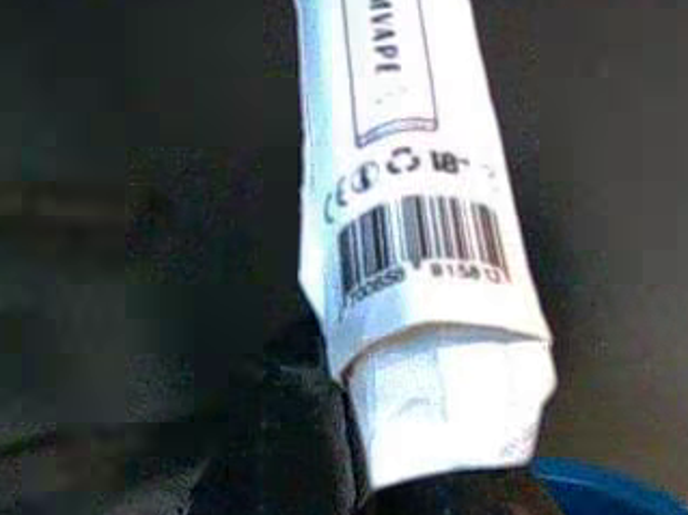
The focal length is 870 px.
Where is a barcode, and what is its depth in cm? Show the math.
Location: (419, 229)
Endpoints: (340, 250), (498, 233)
Size in the image = √((498 - 340)² + (250 - 233)²) = 159 px
Actual size ≈ 1.4 cm
Distance from the camera = focal length · actual size / size in the image = 870 · 1.4 / 159 = 7.7 cm
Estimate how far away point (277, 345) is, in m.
0.080
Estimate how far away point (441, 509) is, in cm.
6.7
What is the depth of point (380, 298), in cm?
7.2
